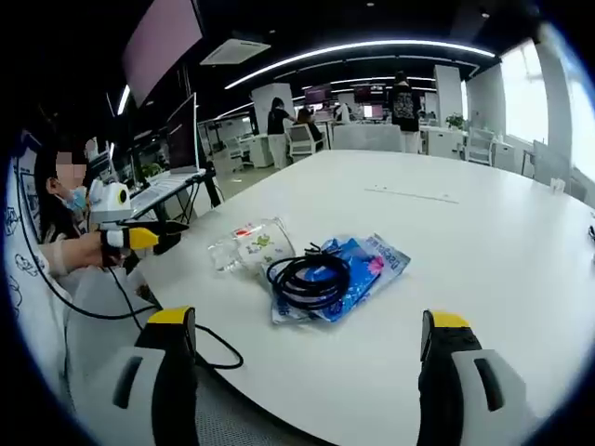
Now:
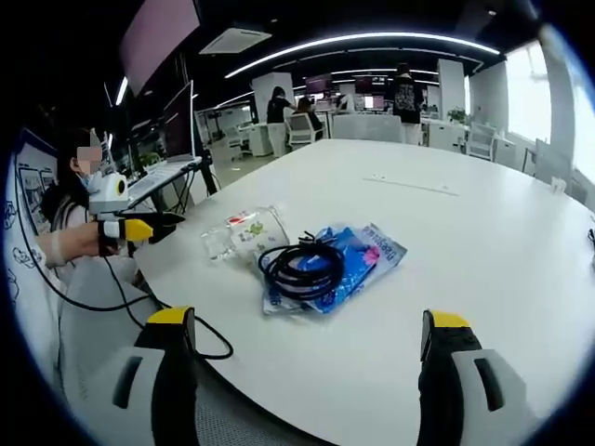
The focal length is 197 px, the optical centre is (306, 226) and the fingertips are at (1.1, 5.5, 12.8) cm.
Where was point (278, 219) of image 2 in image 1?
[284, 231]
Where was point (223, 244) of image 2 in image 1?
[230, 256]
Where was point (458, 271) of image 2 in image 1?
[460, 277]
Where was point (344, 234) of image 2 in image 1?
[349, 245]
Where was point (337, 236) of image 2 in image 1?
[342, 247]
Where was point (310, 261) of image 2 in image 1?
[317, 272]
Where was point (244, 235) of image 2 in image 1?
[251, 247]
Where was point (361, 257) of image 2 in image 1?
[366, 267]
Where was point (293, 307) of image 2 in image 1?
[301, 316]
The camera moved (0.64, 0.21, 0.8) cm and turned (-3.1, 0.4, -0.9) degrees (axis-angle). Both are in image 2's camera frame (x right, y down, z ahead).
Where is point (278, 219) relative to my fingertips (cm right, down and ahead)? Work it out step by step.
In image 1: (284, 231)
Lens distortion: small
With the camera's turn undone = (284, 231) rotated by (3.1, -0.4, 0.9) degrees = (283, 220)
Shift in x = 283 − 278 = 5 px, too small to triangulate
Depth ≈ 30.7 cm
Right of the camera = (x − centre x) × depth / focal length = (278 − 306) × 30.7 / 197 = -4.4 cm
Down from the camera = (y − centre y) × depth / focal length = (219 − 226) × 30.7 / 197 = -1.1 cm
From the fingertips = (right, down, depth) − fingertips = (-4.4, -1.1, 30.7) − (1.1, 5.5, 12.8) = (-5.5, -6.6, 17.9) cm
Between the fingers? no
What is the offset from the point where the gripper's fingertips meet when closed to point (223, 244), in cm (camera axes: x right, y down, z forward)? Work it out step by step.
In image 1: (230, 256)
Lens distortion: small
With the camera's turn undone = (230, 256) rotated by (3.1, -0.4, 0.9) degrees = (229, 244)
Shift in x = 229 − 223 = 6 px, too small to triangulate
Depth ≈ 33.0 cm
Right of the camera ≈ -15.0 cm
Down from the camera ≈ 3.3 cm
From the fingertips = (right, down, depth) − fingertips = (-15.0, 3.3, 33.0) − (1.1, 5.5, 12.8) = (-16.1, -2.2, 20.2) cm
Between the fingers? no
